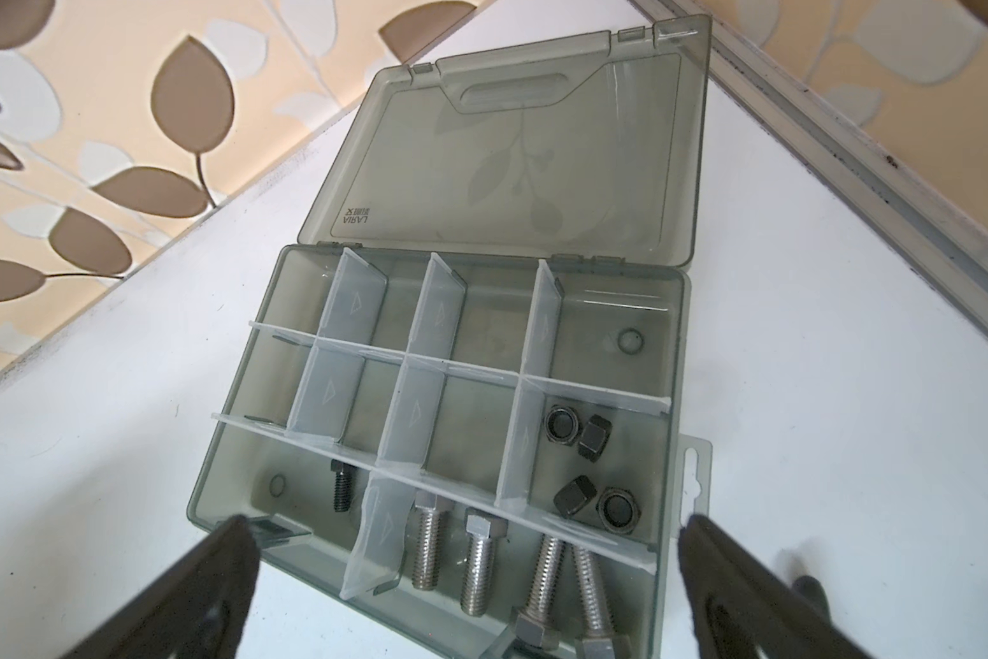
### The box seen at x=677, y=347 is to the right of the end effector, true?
Yep.

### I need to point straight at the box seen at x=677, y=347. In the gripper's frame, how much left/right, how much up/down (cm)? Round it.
Right by 11cm / down by 3cm.

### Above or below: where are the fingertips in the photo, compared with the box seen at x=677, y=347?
Below.

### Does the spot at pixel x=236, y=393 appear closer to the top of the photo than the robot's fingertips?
Yep.

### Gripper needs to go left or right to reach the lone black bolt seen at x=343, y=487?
Left.

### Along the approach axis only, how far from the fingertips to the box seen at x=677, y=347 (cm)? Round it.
12cm.

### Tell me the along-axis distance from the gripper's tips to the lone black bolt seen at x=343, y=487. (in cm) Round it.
15cm.

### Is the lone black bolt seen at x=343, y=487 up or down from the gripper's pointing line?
Down.

